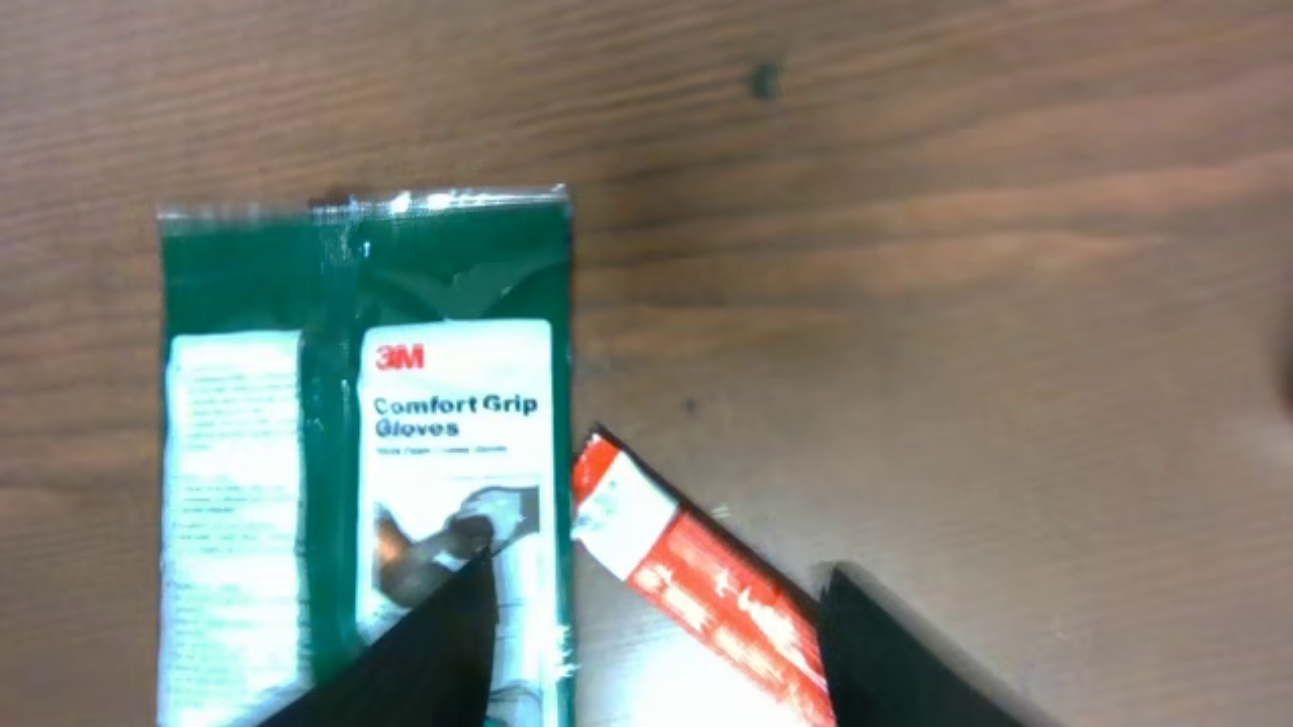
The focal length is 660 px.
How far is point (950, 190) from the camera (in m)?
0.211
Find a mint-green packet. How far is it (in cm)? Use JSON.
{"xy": [366, 352], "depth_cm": 20.7}
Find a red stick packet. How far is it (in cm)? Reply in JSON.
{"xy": [657, 544], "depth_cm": 20.9}
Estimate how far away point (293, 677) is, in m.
0.199
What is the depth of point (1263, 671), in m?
0.197
